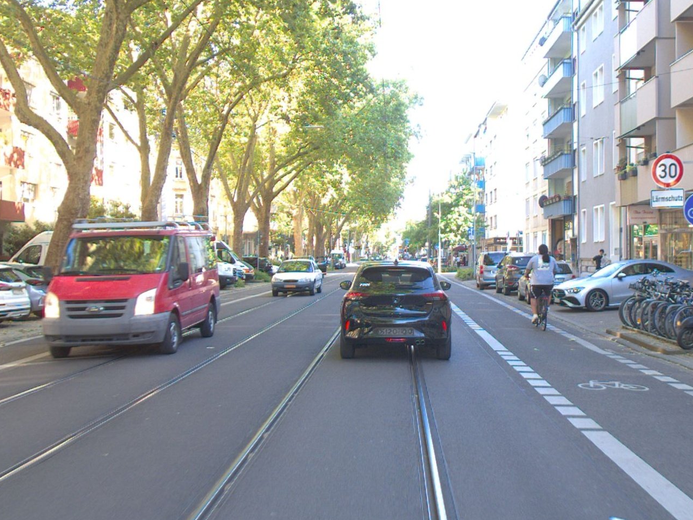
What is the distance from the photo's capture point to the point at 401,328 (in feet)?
40.8

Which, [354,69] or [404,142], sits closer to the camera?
[354,69]

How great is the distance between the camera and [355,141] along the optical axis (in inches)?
2511

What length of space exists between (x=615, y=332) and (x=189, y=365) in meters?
10.0

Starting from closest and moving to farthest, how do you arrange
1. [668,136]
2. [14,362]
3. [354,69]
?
[14,362] < [668,136] < [354,69]

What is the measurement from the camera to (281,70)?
43.2 meters

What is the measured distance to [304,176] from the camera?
255 feet

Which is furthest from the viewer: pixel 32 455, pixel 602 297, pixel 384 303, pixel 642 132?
pixel 642 132

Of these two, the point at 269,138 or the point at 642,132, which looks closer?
the point at 642,132

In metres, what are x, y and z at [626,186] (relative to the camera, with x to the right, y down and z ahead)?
(11.46, -2.87, 35.12)

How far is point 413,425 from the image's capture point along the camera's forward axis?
7980mm

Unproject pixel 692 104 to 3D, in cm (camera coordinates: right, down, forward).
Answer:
(1167, -500, 2871)

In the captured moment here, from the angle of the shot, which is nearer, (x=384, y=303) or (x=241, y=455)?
(x=241, y=455)

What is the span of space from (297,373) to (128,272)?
4.19 metres

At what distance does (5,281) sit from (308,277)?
1565cm

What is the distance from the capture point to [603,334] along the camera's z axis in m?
19.0

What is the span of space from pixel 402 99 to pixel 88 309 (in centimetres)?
5766

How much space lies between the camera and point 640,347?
53.2 feet

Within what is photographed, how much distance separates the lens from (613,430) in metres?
7.94

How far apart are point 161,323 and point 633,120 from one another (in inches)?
1001

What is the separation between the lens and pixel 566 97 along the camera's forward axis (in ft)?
195

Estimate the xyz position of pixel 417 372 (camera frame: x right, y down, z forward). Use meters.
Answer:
(0.97, 1.47, 11.90)

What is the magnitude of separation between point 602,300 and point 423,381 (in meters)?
16.4
